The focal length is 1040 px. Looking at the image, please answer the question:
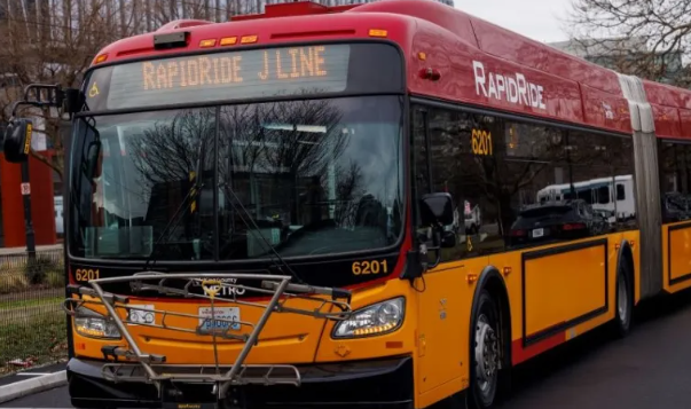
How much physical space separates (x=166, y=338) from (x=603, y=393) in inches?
175

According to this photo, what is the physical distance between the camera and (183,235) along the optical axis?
7273 millimetres

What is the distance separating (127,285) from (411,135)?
7.45 ft

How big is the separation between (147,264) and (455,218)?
2.42 metres

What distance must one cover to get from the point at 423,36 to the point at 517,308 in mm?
2916

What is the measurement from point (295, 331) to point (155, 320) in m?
1.02

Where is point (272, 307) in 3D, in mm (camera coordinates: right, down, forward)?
(-471, 662, 6672)

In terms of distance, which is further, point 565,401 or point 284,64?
point 565,401

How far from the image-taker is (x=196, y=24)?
8.55m

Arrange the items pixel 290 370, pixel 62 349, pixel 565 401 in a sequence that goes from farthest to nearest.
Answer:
pixel 62 349 > pixel 565 401 > pixel 290 370

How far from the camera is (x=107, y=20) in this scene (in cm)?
2923

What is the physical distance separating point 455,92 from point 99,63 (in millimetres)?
2793

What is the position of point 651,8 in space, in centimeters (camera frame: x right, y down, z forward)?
(890, -570, 3025)

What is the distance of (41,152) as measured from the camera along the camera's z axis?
41750 mm

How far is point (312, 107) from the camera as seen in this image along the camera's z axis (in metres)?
7.25

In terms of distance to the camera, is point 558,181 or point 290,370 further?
point 558,181

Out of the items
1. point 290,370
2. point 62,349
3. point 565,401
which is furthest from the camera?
point 62,349

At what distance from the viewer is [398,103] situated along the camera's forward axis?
283 inches

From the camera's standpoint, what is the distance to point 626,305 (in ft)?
44.4

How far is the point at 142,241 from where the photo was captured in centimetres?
743

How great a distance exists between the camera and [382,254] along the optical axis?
22.8 feet

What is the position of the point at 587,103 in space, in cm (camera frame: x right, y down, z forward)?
(285, -119, 1224)

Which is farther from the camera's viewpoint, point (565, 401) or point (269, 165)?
point (565, 401)
